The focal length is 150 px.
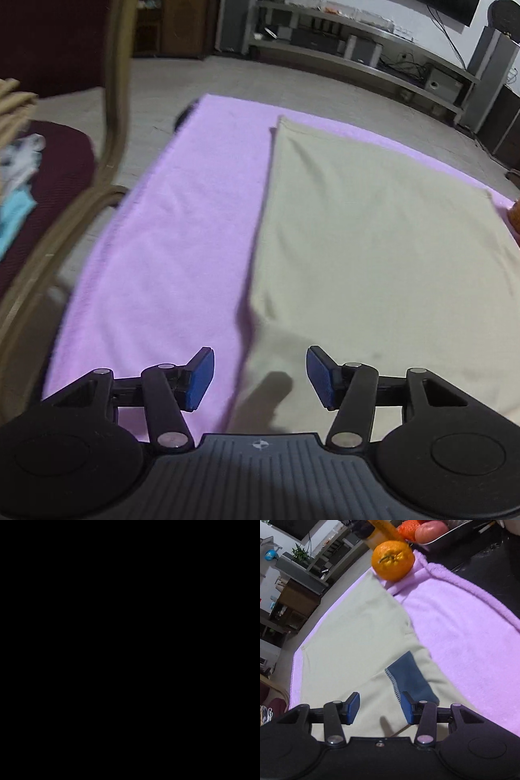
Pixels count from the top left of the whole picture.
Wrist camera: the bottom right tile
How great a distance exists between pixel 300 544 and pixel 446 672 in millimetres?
2520

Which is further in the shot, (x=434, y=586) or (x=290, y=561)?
(x=290, y=561)

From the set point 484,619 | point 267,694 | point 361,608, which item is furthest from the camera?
point 267,694

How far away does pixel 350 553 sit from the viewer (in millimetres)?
1760

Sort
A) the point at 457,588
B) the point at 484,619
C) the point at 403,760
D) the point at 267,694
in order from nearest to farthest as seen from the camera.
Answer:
the point at 403,760 < the point at 484,619 < the point at 457,588 < the point at 267,694

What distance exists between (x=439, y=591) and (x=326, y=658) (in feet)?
1.06

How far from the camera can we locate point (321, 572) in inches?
75.76

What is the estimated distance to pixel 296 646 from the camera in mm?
2115

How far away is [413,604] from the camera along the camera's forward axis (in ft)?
0.89

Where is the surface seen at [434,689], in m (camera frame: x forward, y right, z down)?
(0.181, 0.056, 0.048)

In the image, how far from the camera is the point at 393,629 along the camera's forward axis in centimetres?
27.1

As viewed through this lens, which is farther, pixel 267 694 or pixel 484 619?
pixel 267 694

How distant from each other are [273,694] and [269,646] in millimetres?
3321

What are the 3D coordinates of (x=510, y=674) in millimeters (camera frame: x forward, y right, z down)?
(132, 137, 24)

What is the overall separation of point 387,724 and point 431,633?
14.7 cm

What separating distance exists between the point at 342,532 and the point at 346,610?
1886 mm

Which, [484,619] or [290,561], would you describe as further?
[290,561]

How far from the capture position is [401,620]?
0.27 metres

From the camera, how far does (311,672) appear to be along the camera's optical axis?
0.43 m

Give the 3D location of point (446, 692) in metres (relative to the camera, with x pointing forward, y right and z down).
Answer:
(0.171, 0.068, 0.050)

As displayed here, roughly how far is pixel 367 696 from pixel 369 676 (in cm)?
3.5

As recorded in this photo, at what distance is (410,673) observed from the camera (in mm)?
205

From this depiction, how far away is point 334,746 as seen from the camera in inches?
1.91
